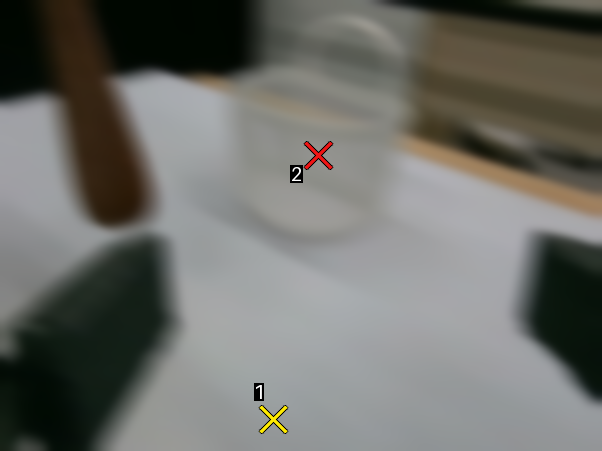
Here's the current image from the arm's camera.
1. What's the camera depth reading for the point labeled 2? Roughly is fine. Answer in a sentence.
That's 11 inches.
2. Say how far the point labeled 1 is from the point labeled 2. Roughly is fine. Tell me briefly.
About 6 inches.
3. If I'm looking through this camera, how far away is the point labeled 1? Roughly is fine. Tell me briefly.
Close to 8 inches.
